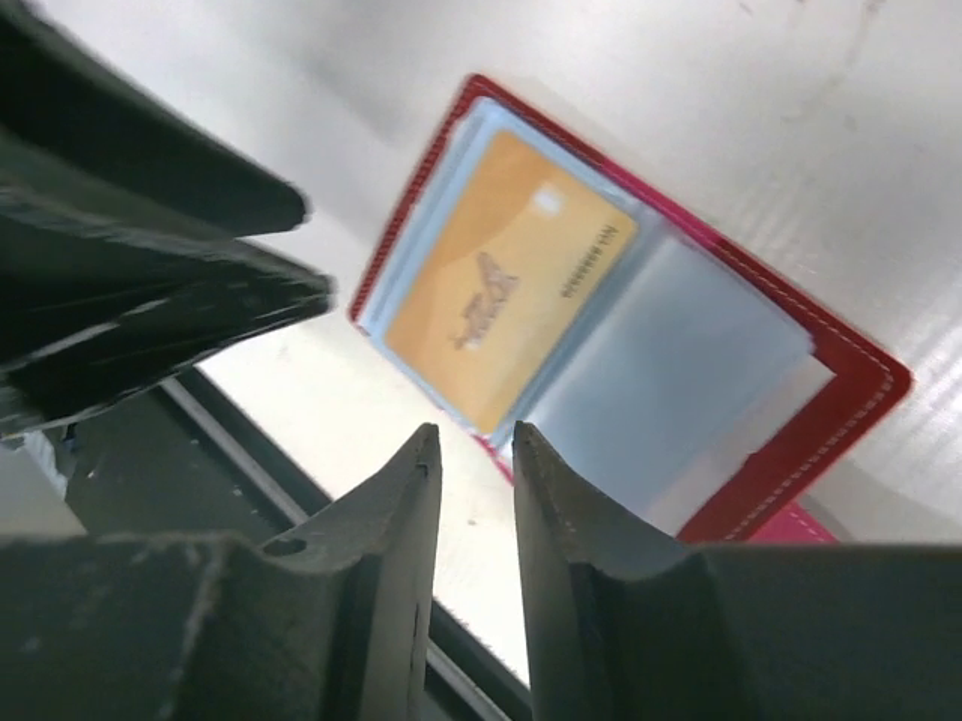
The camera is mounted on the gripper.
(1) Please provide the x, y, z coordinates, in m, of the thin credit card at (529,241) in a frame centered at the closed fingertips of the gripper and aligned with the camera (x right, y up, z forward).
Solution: [0.016, 0.057, 0.033]
